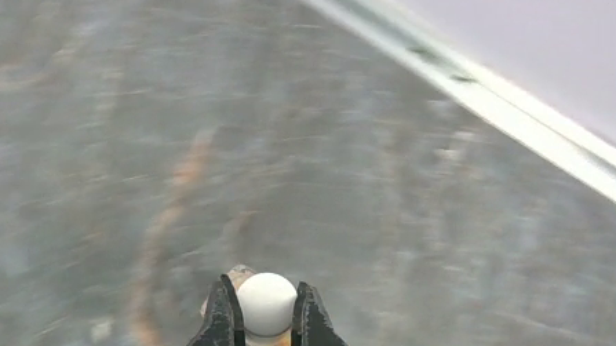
1. Tell me how far into the scene the smooth white cylindrical cap at <266, 295> sits, measured from the camera. Answer in cm.
12.8 cm
2. Width across the smooth white cylindrical cap at <266, 295>, please. Answer in cm.
1.2 cm
